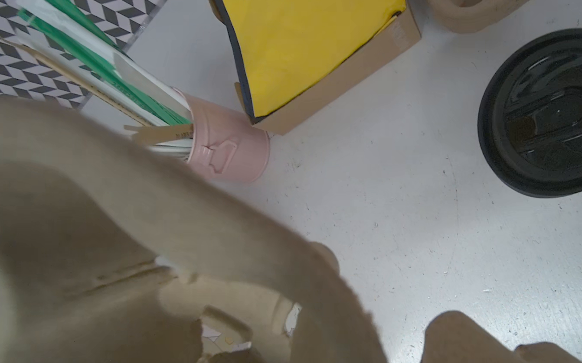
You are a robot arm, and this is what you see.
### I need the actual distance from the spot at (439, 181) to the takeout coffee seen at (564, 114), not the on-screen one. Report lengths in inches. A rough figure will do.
Roughly 6 in.

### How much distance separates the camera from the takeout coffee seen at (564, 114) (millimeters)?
I'd say 143 mm.

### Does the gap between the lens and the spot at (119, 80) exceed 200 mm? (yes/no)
Yes.

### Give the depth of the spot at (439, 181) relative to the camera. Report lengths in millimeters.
284 mm, roughly.

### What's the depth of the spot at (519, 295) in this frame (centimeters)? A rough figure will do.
Roughly 24 cm from the viewpoint.

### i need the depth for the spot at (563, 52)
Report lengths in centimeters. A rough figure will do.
Approximately 14 cm.

